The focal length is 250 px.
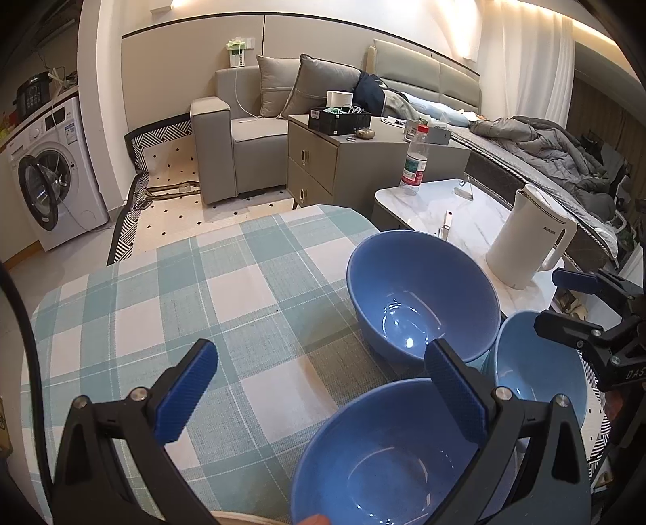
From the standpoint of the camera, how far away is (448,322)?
0.26 meters

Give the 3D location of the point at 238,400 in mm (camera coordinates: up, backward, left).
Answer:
(-130, -210, 81)

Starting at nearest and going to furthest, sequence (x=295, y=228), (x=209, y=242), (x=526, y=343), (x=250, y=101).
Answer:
(x=526, y=343), (x=209, y=242), (x=295, y=228), (x=250, y=101)

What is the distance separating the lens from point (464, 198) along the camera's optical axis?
77.2 cm

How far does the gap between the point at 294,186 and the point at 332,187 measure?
1.177 ft

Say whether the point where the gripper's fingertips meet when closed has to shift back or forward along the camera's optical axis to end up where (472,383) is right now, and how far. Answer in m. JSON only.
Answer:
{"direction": "back", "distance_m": 0.062}

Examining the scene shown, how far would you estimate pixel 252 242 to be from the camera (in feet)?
1.22

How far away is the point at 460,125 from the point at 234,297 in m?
2.37

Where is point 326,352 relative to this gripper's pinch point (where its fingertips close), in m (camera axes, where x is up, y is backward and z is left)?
(-0.056, -0.128, -0.005)

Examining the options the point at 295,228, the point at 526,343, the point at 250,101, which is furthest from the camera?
the point at 250,101

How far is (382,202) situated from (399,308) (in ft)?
1.49

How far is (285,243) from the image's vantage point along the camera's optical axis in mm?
376

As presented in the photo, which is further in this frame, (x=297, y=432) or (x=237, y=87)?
(x=237, y=87)

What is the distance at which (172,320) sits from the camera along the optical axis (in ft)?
0.86

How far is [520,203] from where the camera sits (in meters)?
0.40

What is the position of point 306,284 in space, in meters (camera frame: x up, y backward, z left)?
(-0.021, -0.323, 0.019)

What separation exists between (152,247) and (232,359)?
1029mm

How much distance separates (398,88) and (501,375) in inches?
91.72

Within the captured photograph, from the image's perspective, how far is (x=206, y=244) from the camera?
1.183ft

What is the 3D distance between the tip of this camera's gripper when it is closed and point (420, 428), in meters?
0.13

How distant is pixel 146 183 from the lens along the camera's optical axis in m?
1.40

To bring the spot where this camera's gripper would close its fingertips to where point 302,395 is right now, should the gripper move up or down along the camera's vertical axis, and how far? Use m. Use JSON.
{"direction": "down", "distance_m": 0.091}

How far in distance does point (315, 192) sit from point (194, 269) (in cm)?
64.3

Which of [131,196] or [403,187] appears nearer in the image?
[403,187]

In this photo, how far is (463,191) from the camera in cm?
80.2

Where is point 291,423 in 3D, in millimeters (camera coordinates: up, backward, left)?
(-146, -200, 29)

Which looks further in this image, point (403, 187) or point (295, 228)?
point (403, 187)
